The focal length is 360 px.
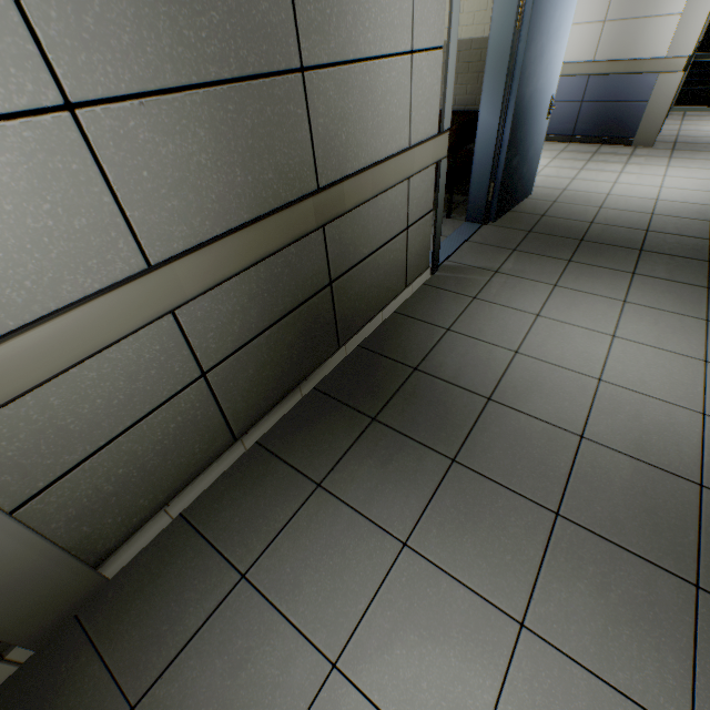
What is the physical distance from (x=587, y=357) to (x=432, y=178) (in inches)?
66.8

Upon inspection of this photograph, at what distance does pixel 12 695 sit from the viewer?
129 centimetres

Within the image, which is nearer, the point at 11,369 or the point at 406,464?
the point at 11,369

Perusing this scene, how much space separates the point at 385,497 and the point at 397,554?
26 cm

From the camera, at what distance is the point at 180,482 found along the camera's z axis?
5.62 feet

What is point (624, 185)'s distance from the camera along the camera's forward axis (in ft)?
15.1

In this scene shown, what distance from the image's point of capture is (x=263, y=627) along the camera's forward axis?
1.38 m

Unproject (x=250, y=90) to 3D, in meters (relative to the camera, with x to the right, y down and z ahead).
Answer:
(-0.39, -0.99, 1.33)

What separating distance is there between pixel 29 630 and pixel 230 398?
43.4 inches

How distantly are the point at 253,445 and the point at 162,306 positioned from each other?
1014 millimetres

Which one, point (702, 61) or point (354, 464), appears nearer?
point (354, 464)

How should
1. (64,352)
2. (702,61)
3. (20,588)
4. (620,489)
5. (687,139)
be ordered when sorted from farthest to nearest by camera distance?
1. (702,61)
2. (687,139)
3. (620,489)
4. (20,588)
5. (64,352)

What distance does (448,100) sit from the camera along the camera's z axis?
96.0 inches

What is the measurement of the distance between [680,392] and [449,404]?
133cm

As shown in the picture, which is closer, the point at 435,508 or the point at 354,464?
the point at 435,508

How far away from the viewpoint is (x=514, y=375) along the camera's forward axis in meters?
2.27

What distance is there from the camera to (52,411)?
1.16m

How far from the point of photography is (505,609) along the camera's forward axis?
1362mm

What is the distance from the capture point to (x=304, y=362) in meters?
2.19

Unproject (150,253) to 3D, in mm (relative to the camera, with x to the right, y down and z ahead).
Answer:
(-715, -355, 1240)

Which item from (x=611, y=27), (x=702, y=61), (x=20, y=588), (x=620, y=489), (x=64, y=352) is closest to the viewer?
(x=64, y=352)

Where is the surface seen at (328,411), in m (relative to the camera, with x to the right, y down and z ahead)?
(-0.16, 0.34, 2.17)

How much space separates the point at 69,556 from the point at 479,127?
14.2 feet
